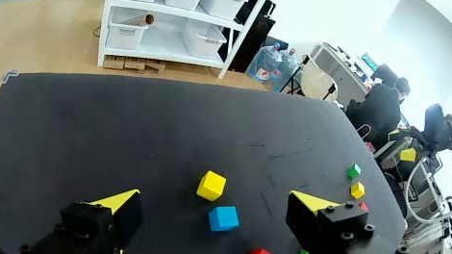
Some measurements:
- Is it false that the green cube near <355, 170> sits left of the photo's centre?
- Yes.
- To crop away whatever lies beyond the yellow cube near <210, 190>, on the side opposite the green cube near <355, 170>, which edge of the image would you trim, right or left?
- Left.
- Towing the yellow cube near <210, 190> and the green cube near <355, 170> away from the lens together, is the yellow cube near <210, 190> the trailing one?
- Yes.
